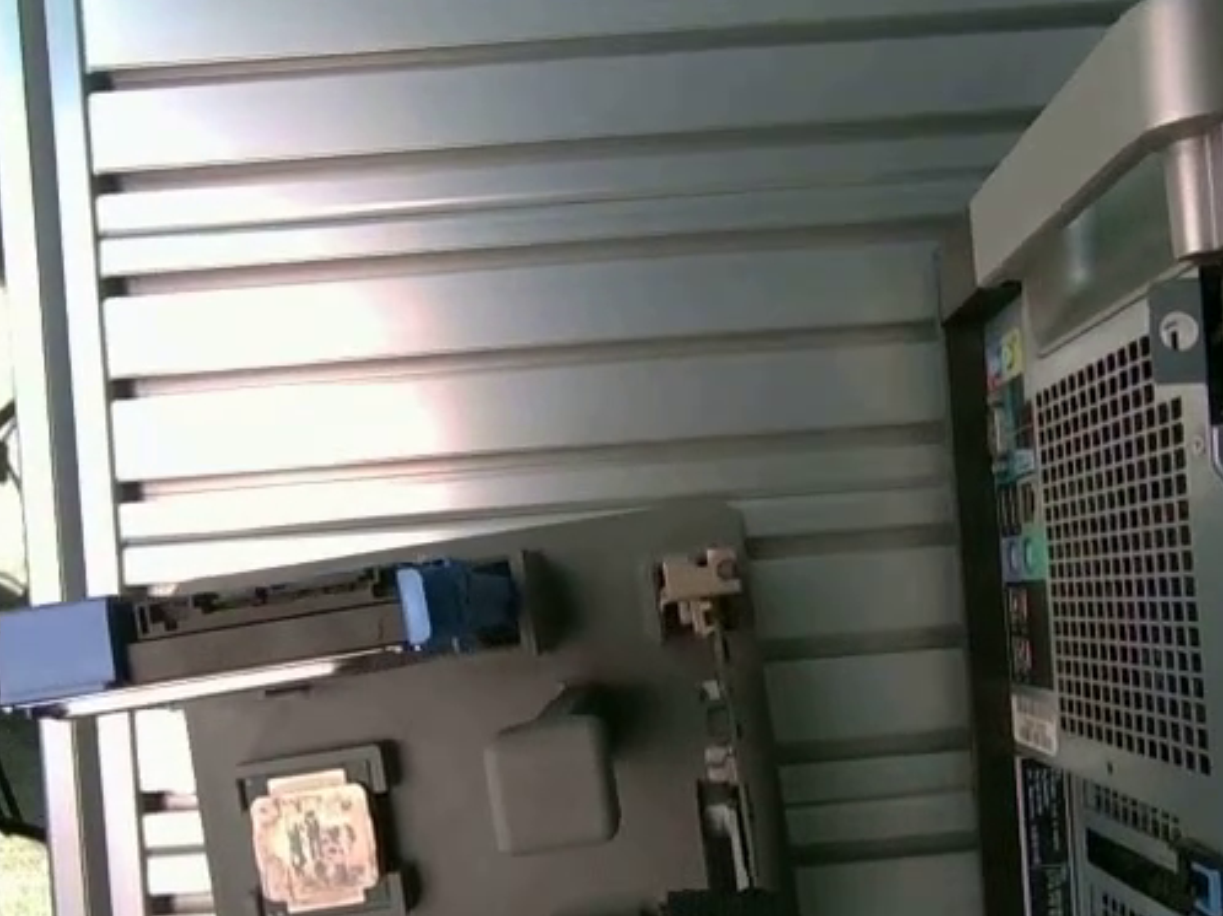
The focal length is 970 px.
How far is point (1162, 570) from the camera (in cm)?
24.8
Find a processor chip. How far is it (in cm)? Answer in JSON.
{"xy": [315, 846], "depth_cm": 34.9}
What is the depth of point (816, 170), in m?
0.373
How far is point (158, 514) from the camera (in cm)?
37.0
